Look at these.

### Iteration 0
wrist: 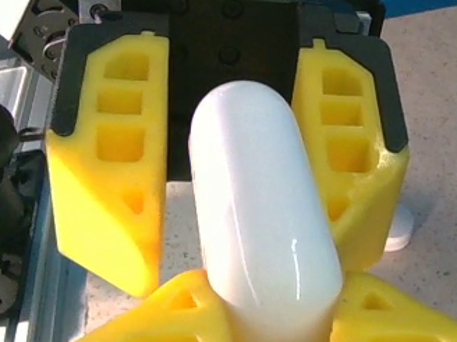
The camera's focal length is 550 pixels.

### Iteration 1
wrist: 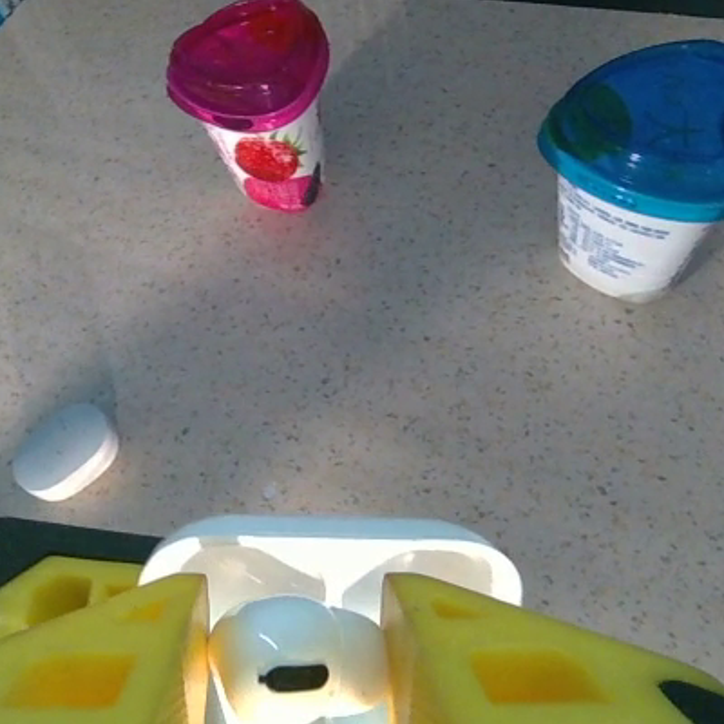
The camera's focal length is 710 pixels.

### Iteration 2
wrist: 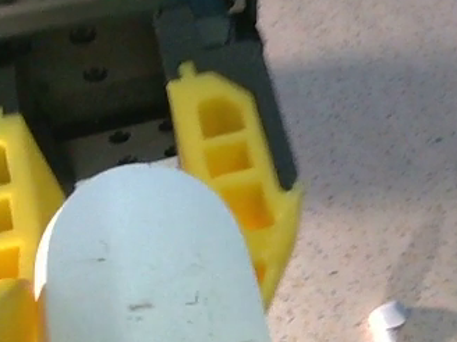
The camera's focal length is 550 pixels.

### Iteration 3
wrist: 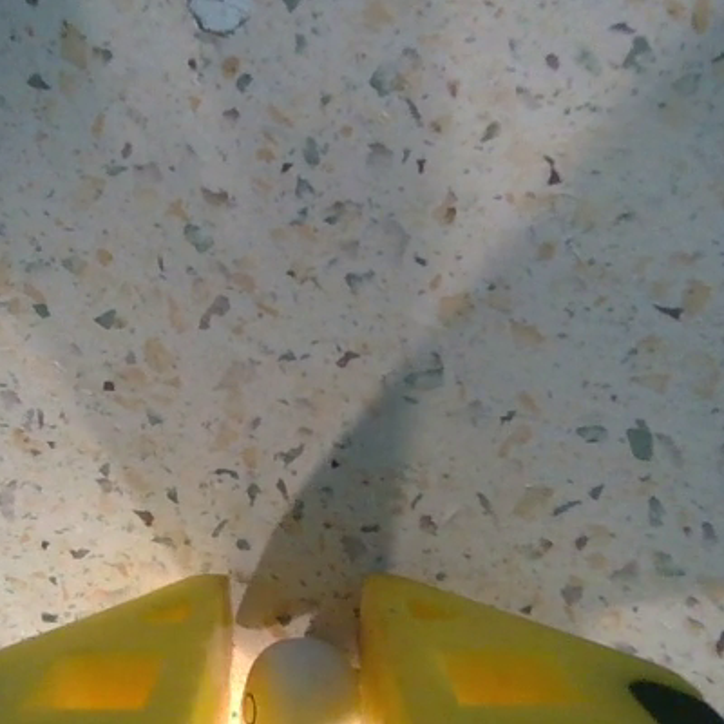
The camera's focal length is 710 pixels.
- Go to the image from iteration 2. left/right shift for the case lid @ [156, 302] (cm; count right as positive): -2.1
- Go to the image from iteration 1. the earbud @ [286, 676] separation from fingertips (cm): 1.2
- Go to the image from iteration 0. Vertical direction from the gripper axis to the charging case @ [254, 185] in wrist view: up
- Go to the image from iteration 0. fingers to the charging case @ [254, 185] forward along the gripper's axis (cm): 0.8
